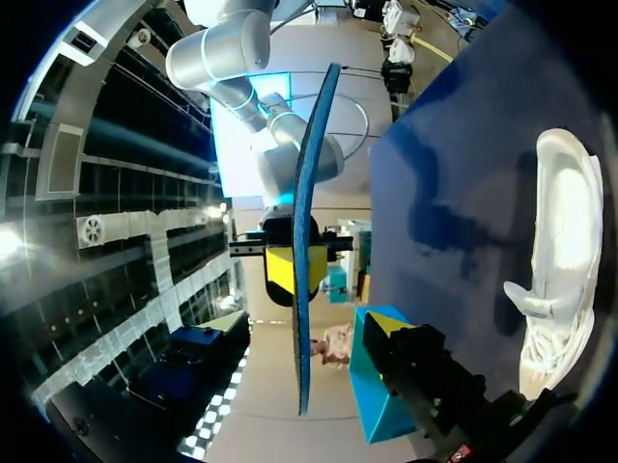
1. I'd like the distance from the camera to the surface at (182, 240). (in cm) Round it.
446 centimetres.
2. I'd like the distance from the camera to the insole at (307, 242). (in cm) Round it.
10 centimetres.
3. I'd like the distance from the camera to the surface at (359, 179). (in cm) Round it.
208 centimetres.
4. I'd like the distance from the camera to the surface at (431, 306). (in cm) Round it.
42 centimetres.
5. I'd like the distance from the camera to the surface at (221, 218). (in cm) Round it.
621 centimetres.
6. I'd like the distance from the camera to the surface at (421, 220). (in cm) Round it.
48 centimetres.
